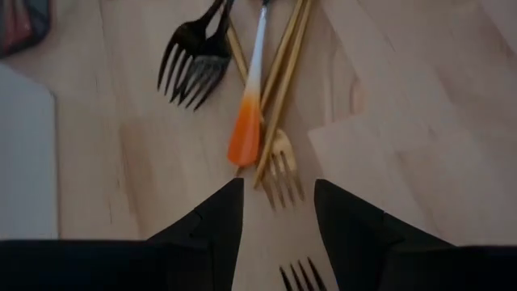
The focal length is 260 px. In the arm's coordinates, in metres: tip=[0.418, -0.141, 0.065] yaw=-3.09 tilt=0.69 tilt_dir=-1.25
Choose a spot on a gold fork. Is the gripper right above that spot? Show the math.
Gold fork: pixel (286, 175)
Spot straight below the gripper: (298, 208)
Gap right in the picture: about -0.007 m
Gap up in the picture: about 0.021 m
Picture right, in the arm's axes = (cos(yaw), sin(yaw)) = (cos(-3.09), sin(-3.09)) = (-0.999, -0.052)
Picture up, in the arm's axes = (-sin(yaw), cos(yaw)) = (0.052, -0.999)
Move = gap right * picture right + gap up * picture up = -0.007 * (-0.999, -0.052) + 0.021 * (0.052, -0.999) = (0.008, -0.021) m
Goal = tip + move = (0.418, -0.141) + (0.008, -0.021) = (0.426, -0.162) m
Length of the move = sqrt(0.008^2 + (-0.021)^2) = 0.022 m
Lined up (within 0.02 m)? 0.022 >= 0.02, so no
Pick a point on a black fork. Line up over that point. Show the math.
Black fork: pixel (189, 36)
Spot straight below the gripper: (298, 208)
Gap right in the picture: about -0.074 m
Gap up in the picture: about 0.128 m
Picture right, in the arm's axes = (cos(yaw), sin(yaw)) = (cos(-3.09), sin(-3.09)) = (-0.999, -0.052)
Picture up, in the arm's axes = (-sin(yaw), cos(yaw)) = (0.052, -0.999)
Move = gap right * picture right + gap up * picture up = -0.074 * (-0.999, -0.052) + 0.128 * (0.052, -0.999) = (0.081, -0.124) m
Goal = tip + move = (0.418, -0.141) + (0.081, -0.124) = (0.499, -0.265) m
Length of the move = sqrt(0.081^2 + (-0.124)^2) = 0.148 m
Lined up before the move (within 0.02 m)? 0.148 >= 0.02, so no
